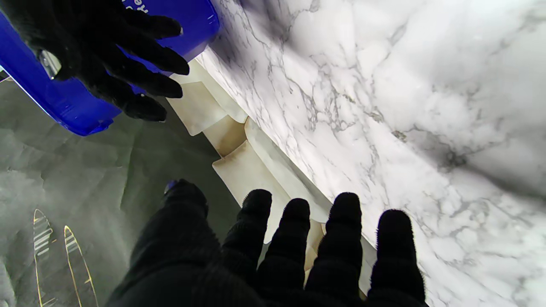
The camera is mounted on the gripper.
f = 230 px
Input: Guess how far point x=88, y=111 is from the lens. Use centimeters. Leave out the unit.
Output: 30.1
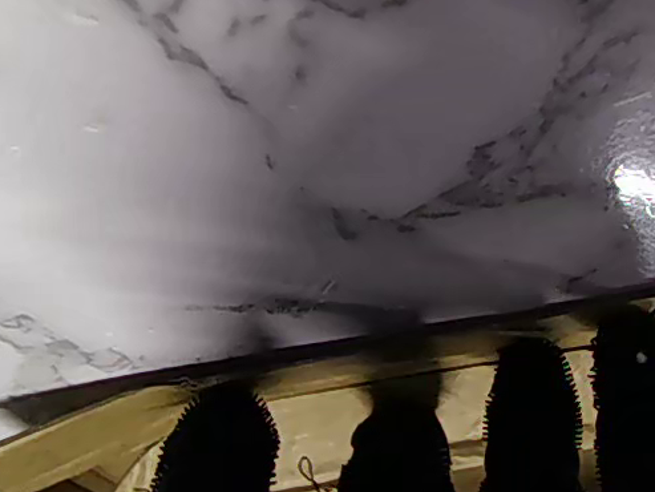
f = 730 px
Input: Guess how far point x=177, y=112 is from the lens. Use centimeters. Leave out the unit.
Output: 8.6
